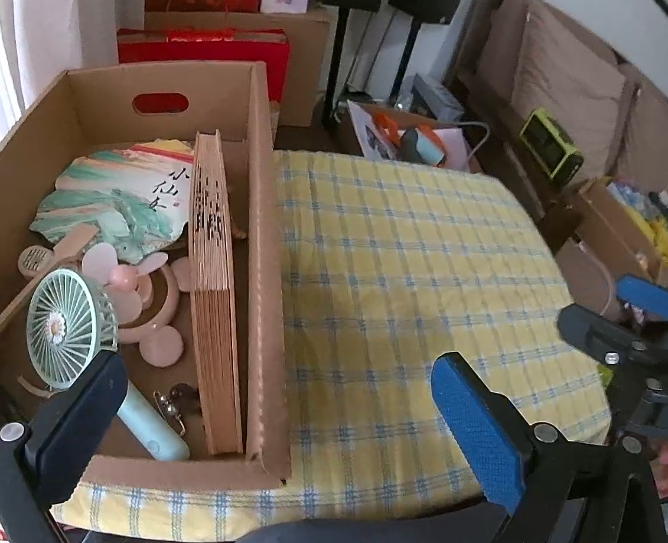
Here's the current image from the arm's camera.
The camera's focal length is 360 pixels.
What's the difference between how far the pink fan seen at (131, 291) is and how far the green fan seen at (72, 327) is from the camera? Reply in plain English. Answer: 52 mm farther.
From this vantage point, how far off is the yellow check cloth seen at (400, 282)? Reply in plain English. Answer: It's 353 mm away.
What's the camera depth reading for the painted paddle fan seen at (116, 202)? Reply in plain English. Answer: 293 mm.
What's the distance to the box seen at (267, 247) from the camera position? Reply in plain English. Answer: Roughly 194 mm from the viewpoint.
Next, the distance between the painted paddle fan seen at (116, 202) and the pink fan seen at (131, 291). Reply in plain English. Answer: I'd say 112 mm.
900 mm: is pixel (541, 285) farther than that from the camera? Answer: no
